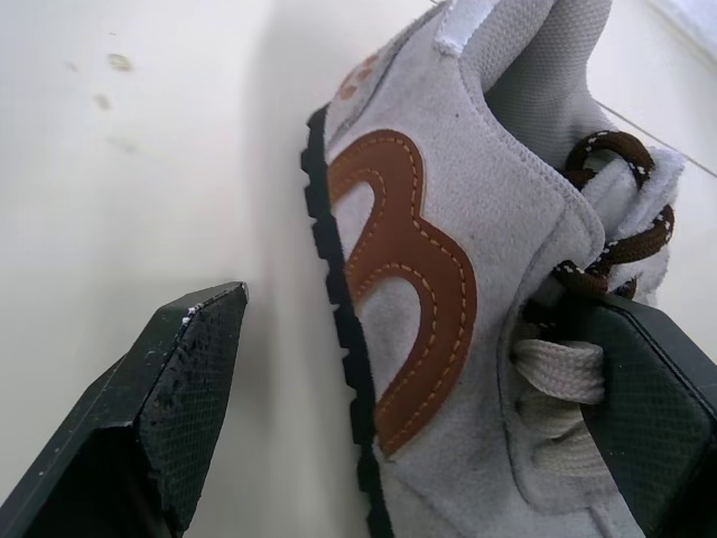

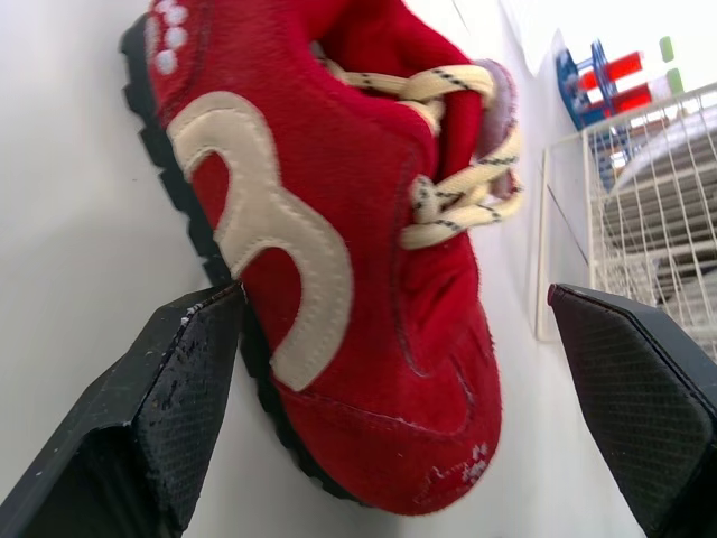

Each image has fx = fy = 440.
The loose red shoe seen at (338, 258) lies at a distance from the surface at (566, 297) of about 5.0 centimeters.
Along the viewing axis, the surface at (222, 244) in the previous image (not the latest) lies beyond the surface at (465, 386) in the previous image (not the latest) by 3.0 centimeters.
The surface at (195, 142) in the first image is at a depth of 12.0 centimeters.
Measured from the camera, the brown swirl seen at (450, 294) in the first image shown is 8.5 centimeters away.
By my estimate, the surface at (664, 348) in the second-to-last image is 6.7 centimeters from the camera.
